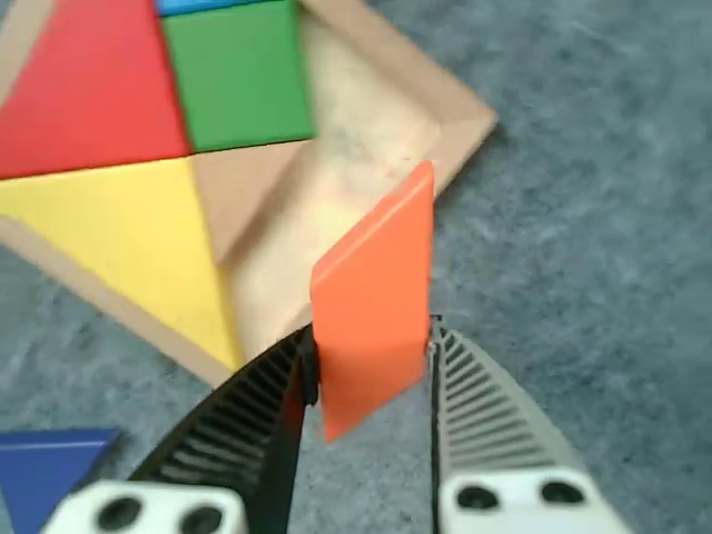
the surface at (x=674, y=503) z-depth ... 7 inches
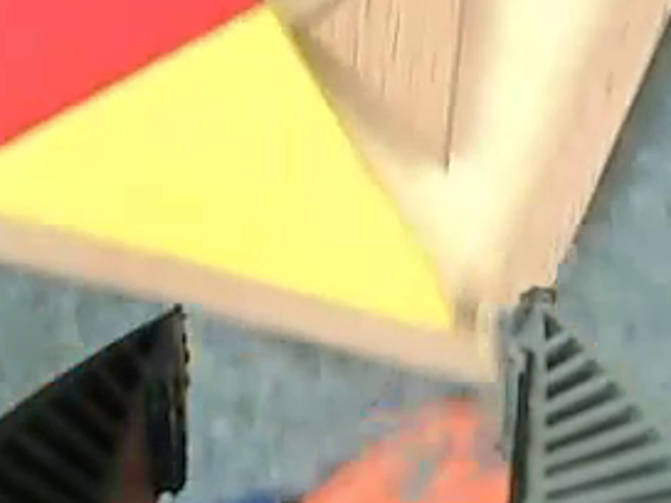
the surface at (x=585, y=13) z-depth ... 7 inches
